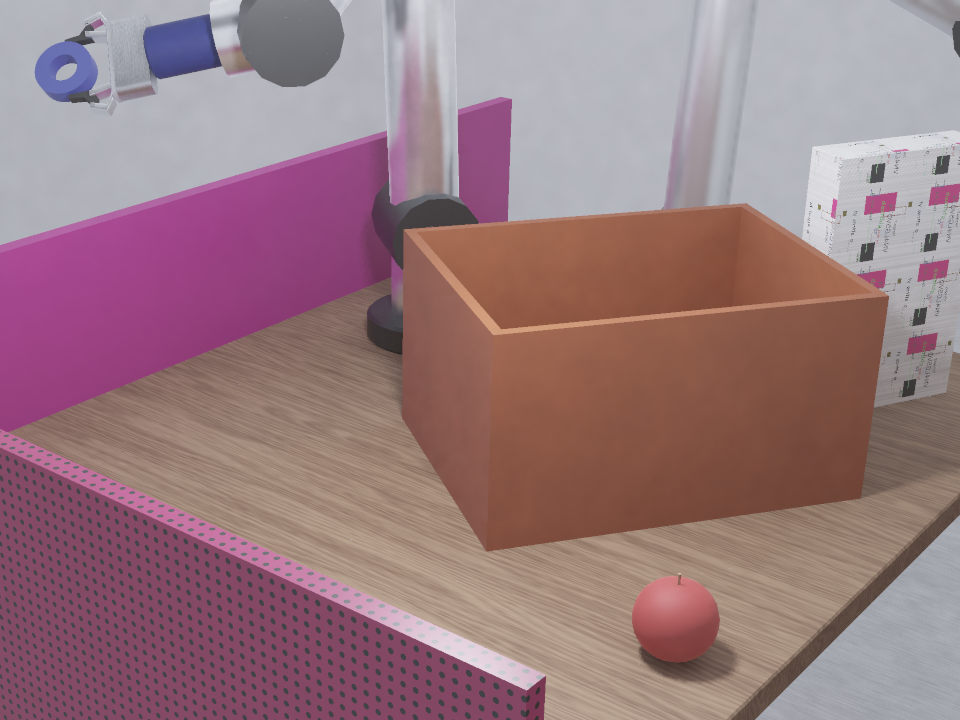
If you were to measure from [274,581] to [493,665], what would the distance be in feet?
0.579

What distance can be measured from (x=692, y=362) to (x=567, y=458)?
5.79 inches

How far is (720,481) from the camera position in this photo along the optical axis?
150.9 cm

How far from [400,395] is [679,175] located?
433 millimetres

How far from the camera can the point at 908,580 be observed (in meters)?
2.902

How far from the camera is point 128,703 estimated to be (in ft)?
3.905

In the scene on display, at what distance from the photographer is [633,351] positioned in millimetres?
1420

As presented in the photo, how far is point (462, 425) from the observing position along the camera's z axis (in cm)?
149.0

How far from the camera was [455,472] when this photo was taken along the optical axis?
1531 millimetres

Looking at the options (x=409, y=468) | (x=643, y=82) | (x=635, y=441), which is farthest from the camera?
(x=643, y=82)

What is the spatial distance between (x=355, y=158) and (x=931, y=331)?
750 mm

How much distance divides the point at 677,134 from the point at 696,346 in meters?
0.491

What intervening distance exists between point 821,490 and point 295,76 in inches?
27.34

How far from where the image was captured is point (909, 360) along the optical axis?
69.72 inches

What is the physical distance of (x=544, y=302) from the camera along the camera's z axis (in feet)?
5.587

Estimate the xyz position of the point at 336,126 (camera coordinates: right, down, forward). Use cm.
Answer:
(-38.4, -62.4, 414.5)

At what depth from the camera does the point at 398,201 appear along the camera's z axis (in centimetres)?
183.9

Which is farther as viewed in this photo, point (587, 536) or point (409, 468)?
point (409, 468)

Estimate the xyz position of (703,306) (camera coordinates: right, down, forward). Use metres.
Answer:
(0.255, -0.061, 1.769)

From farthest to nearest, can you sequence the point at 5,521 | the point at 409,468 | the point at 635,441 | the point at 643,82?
1. the point at 643,82
2. the point at 409,468
3. the point at 635,441
4. the point at 5,521

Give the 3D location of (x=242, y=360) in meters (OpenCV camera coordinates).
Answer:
(-0.284, 0.001, 1.852)

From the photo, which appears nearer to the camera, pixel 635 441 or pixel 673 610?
pixel 673 610
